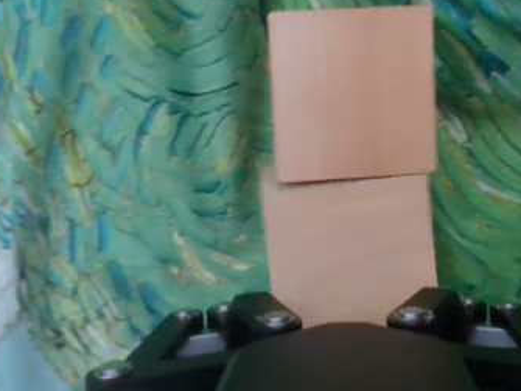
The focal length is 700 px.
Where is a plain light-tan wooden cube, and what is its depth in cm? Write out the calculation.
Location: (349, 240)
Edge pixels: (267, 248), (433, 244)
Size in the image = sqrt((433 - 267)^2 + (248 - 244)^2) = 166 px
Real size ≈ 6.0 cm
Distance from the camera = focal length * real size / size in the image = 700 * 6.0 / 166 = 25.3 cm
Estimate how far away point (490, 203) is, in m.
0.315
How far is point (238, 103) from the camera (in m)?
0.292
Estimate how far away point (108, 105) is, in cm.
29.0
